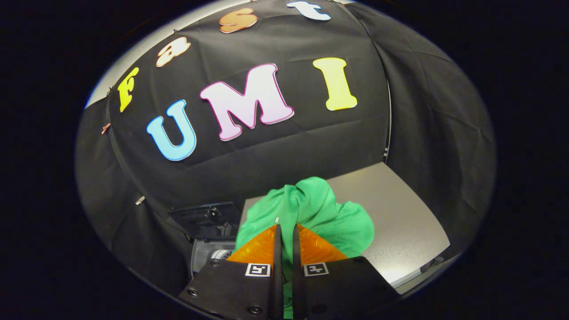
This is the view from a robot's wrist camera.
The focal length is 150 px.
<question>what depth is point (202, 124) at
A rough figure will do.</question>
<answer>0.57 meters</answer>
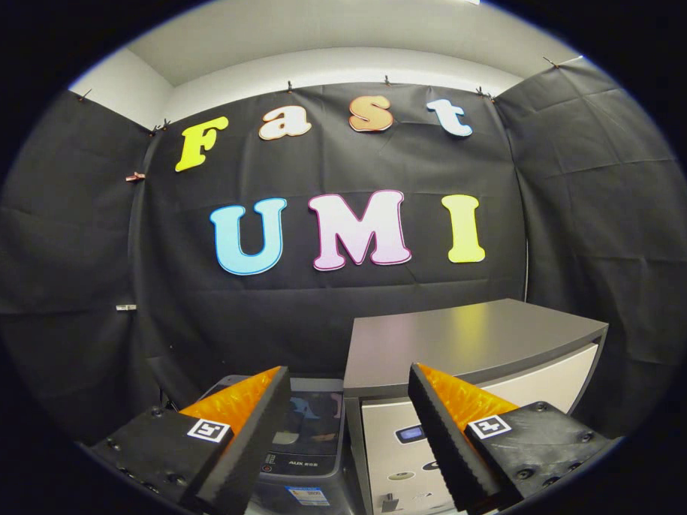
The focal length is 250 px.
<question>what depth is point (339, 279) at
A rough figure will do.</question>
<answer>0.88 meters</answer>
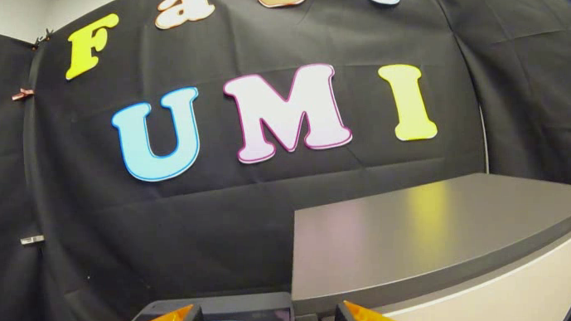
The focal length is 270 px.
<question>what depth is point (96, 112) at
A rough figure will do.</question>
<answer>0.84 meters</answer>
